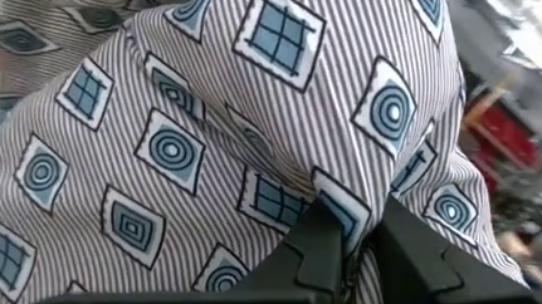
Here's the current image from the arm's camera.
* **estimated 3D distance, the surface at (405, 266) to the surface at (301, 49):** 0.049 m
* **estimated 3D distance, the surface at (517, 76) to the surface at (512, 87):** 0.124 m
* **estimated 3D distance, the surface at (44, 112) to the surface at (3, 274):** 0.045 m
* **farther one between the surface at (250, 165) and the surface at (517, 76):** the surface at (517, 76)
* **the surface at (405, 266) distance from lens:** 0.067 m
